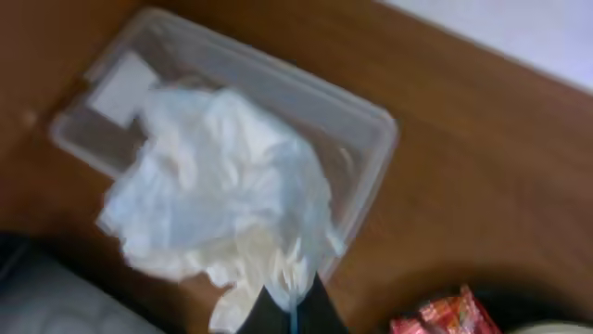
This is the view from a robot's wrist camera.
Please tell me the depth of the surface at x=115, y=142 as seen from the camera.
Answer: It's roughly 40.4 cm from the lens.
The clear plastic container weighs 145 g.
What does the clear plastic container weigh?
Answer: The clear plastic container weighs 145 g.
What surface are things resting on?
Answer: They are on a brown, wood-like surface.
Distance to the surface at x=373, y=82 exceeds distance to the red snack wrapper seen at x=443, y=314 by how much?
Answer: 10.8 cm behind.
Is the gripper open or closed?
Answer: It looks closed.
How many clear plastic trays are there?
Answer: Just one.
